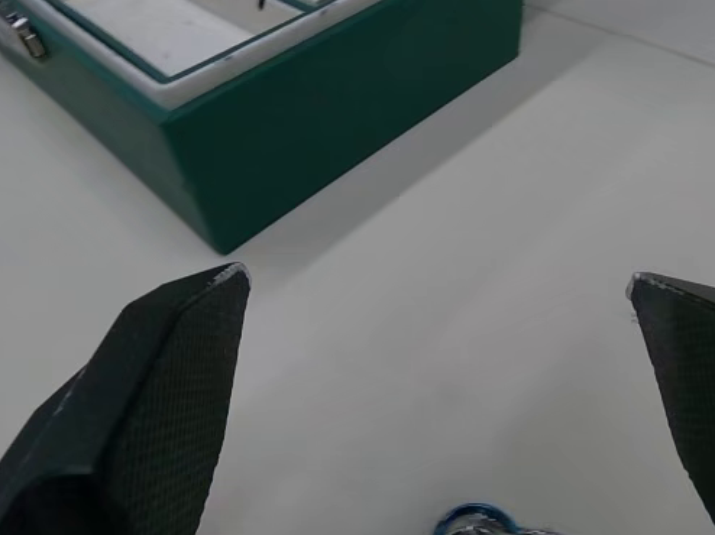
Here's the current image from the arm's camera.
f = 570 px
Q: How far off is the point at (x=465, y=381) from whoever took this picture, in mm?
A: The depth is 150 millimetres.
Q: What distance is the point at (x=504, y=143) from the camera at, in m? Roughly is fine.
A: It's 0.22 metres away.
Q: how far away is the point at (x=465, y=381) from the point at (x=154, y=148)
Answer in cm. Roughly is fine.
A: approx 12 centimetres
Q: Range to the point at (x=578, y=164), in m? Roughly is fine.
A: Estimated at 0.20 metres.
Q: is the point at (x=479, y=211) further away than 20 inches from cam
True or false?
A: False
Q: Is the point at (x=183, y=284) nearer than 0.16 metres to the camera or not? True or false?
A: True
